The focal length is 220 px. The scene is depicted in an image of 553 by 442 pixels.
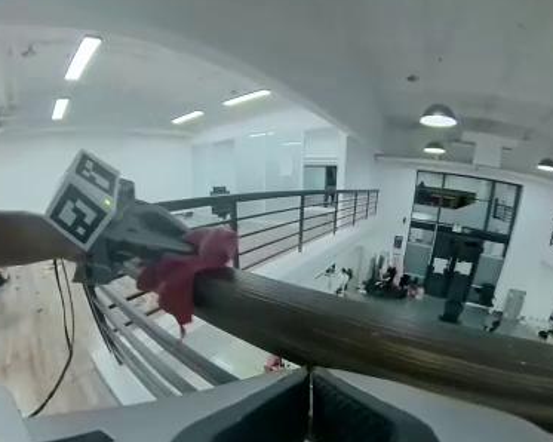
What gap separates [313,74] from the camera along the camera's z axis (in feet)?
8.792

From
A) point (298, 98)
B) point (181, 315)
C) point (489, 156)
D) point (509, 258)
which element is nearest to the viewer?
point (181, 315)

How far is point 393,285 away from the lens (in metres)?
6.707

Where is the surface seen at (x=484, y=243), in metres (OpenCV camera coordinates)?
(6.763, 0.477, 5.517)

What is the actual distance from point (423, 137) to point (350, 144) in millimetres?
3049

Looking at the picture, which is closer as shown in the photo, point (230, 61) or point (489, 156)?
point (230, 61)

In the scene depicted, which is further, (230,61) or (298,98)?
(298,98)

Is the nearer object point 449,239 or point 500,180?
point 500,180

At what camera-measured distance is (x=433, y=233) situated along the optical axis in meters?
6.477

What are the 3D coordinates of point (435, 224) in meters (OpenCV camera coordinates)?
(5.265, -0.050, 6.431)

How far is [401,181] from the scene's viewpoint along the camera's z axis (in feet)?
22.121

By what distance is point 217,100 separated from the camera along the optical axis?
590.7cm

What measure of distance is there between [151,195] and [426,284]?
32.010 ft

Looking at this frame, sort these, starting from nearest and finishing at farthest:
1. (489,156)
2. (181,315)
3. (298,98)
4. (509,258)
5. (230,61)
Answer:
(181,315) → (230,61) → (298,98) → (489,156) → (509,258)

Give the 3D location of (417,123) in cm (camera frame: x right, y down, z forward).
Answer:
(404.1, -307.4, 581.4)

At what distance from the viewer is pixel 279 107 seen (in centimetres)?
560.4

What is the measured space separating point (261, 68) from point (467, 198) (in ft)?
23.966

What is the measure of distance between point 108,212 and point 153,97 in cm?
700.9

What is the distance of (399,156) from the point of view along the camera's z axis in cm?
645.8

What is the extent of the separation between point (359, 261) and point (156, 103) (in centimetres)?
825.6

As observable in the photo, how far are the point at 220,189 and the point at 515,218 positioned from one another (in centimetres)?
893.9

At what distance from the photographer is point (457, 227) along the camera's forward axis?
236.49 inches

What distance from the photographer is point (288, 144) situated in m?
5.449
